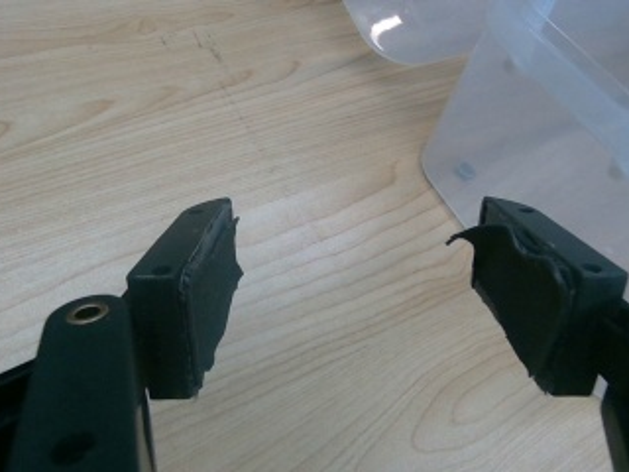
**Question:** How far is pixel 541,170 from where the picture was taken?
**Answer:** The depth is 17.6 cm.

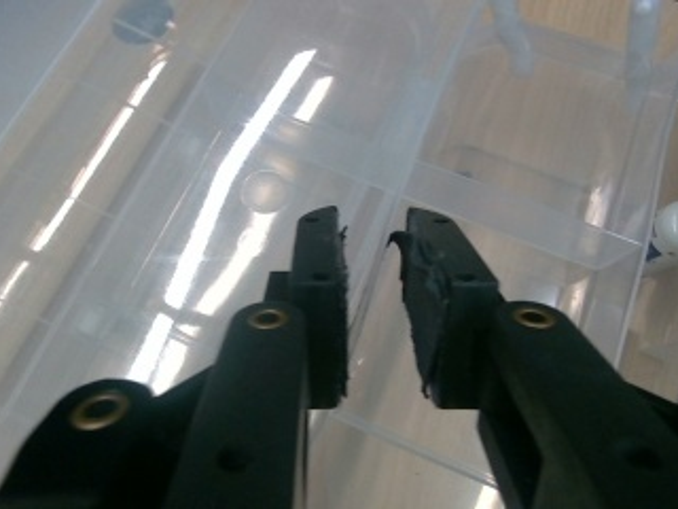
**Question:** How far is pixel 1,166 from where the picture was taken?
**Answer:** The depth is 32.7 cm.

